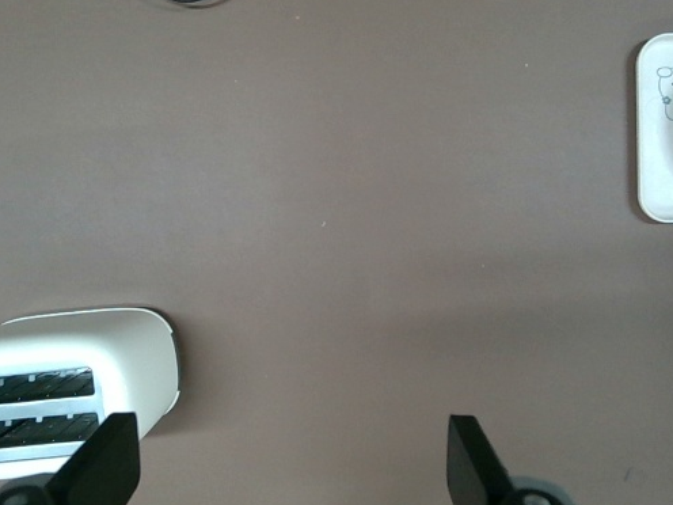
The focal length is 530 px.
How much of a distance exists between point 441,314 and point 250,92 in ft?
1.140

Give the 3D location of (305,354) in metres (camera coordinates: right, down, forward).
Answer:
(-0.037, 0.123, 0.633)

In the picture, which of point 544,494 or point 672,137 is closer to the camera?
point 544,494

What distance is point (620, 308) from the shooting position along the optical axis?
63.6 cm

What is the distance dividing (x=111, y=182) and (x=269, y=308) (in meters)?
0.241

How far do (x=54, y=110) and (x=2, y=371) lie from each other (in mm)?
311

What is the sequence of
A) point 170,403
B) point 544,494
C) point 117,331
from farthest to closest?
1. point 170,403
2. point 117,331
3. point 544,494

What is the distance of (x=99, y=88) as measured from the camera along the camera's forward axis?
61.3cm

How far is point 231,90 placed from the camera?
0.616m

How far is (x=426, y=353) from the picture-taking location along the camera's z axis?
636mm

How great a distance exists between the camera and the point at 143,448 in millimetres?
636

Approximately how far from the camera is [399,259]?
63.0 centimetres

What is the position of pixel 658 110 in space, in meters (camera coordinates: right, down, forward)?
(0.380, -0.167, 0.621)

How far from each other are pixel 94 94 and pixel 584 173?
0.590 metres

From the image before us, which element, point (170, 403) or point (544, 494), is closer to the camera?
point (544, 494)

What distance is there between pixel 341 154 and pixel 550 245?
272 mm

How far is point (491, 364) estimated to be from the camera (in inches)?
25.11

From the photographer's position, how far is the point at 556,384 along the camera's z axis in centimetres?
64.0

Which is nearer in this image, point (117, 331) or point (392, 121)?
point (117, 331)

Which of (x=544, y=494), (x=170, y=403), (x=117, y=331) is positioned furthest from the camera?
(x=170, y=403)

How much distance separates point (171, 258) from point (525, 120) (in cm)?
45.2

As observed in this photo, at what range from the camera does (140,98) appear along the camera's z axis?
24.20 inches

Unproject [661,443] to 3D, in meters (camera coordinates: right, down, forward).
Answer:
(0.396, 0.232, 0.645)
